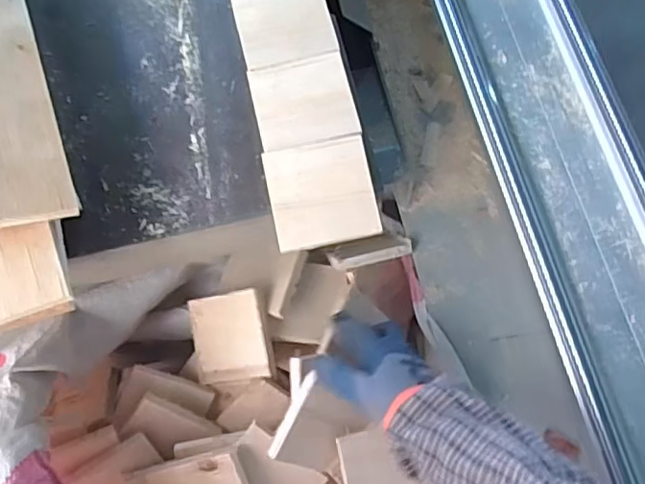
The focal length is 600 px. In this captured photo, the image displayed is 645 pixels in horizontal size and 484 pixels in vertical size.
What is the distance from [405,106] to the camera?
29.37 inches

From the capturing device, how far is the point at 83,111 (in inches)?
22.80

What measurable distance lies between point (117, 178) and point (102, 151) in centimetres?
3.4

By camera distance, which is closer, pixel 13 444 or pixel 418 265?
pixel 13 444

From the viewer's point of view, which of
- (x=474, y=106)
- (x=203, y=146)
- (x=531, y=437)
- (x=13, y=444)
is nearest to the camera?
(x=531, y=437)

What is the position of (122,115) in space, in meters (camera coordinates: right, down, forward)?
(-0.193, -0.121, 0.577)

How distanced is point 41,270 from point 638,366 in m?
0.524

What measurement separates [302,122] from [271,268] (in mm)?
166

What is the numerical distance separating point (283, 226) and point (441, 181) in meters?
0.262

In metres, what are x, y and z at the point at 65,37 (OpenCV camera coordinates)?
(-0.264, -0.210, 0.616)

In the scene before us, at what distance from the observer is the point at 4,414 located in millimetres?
509

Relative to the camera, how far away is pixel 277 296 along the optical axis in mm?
611

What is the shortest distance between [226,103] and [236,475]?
34.7cm

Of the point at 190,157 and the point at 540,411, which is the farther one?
the point at 540,411

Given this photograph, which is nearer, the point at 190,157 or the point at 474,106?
the point at 190,157

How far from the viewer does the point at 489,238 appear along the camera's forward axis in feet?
2.212

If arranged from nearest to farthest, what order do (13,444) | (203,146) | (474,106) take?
(13,444)
(203,146)
(474,106)

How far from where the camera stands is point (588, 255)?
591 mm

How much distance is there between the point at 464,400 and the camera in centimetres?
45.0

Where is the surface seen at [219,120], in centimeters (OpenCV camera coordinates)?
(-9.7, -11.4, 56.3)

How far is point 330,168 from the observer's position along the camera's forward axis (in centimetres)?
52.8

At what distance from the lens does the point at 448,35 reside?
2.224ft

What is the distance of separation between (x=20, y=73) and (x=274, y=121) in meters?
0.217
